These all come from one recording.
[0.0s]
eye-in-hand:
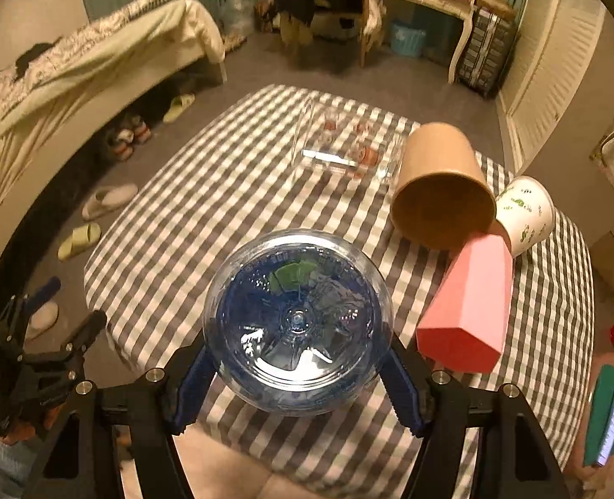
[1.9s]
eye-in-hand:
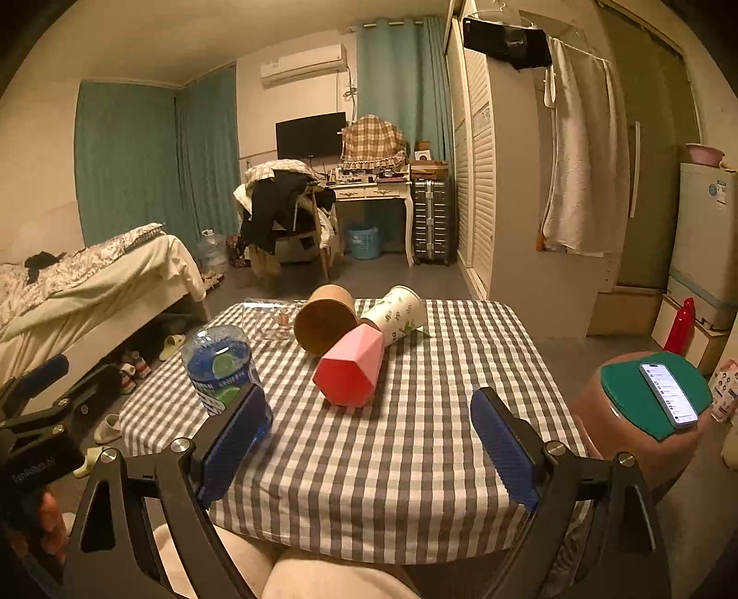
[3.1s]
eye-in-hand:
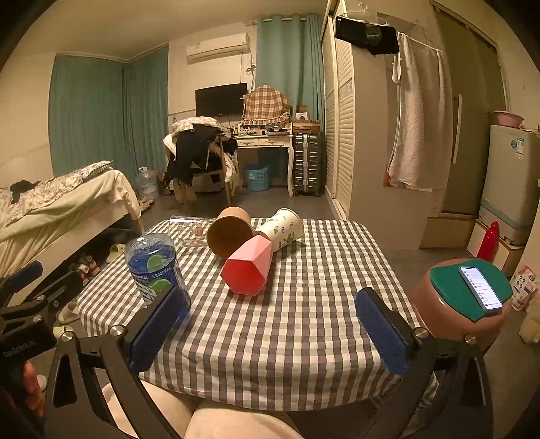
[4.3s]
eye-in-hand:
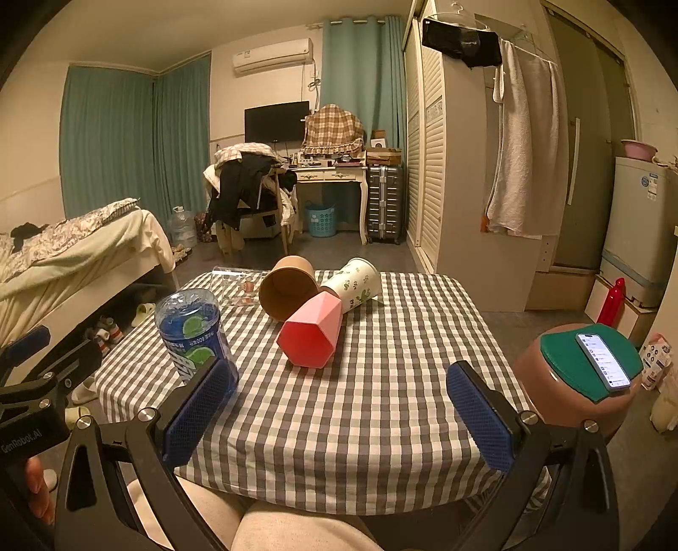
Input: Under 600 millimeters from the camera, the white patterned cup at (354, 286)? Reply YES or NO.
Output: YES
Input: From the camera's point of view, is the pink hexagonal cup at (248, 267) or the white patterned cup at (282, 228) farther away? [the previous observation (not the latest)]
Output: white patterned cup
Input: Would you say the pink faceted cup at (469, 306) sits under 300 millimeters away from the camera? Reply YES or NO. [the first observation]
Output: YES
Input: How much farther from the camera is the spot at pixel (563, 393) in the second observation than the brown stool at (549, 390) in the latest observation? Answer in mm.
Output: 610
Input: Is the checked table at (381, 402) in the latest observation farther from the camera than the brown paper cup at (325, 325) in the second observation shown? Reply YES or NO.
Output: NO
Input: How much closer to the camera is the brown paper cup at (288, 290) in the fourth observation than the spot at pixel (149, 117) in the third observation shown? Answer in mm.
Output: 2234
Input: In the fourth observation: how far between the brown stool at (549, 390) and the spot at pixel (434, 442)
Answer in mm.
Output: 273
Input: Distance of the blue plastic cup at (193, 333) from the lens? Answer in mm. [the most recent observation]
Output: 212
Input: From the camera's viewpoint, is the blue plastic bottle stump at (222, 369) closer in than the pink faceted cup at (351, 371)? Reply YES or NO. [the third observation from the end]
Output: YES
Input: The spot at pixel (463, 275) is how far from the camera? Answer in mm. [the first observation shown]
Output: 156
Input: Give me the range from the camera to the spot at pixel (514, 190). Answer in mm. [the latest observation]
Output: 935
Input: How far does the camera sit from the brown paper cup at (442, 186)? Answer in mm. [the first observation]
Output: 214
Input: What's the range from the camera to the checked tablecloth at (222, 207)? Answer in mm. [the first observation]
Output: 233
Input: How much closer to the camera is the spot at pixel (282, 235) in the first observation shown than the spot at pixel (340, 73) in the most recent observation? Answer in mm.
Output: 1937
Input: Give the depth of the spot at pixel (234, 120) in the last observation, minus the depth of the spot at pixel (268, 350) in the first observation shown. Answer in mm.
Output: 2304
